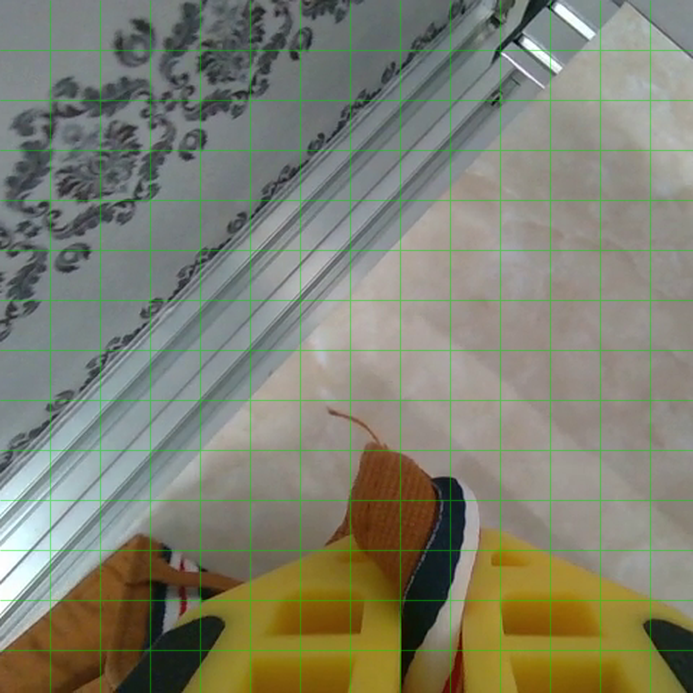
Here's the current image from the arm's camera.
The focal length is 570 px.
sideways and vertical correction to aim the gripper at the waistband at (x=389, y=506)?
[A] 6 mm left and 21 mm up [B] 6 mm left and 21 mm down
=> A
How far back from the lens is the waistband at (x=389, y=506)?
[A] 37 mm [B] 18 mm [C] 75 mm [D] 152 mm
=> C
